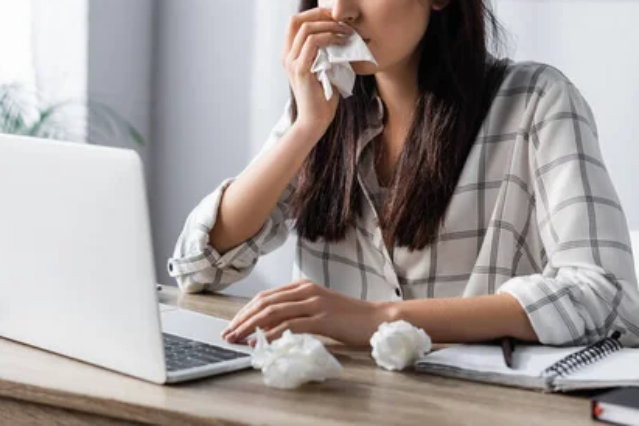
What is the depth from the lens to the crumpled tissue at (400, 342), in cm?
129.6
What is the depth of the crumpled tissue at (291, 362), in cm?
121.2
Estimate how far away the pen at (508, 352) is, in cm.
134.2
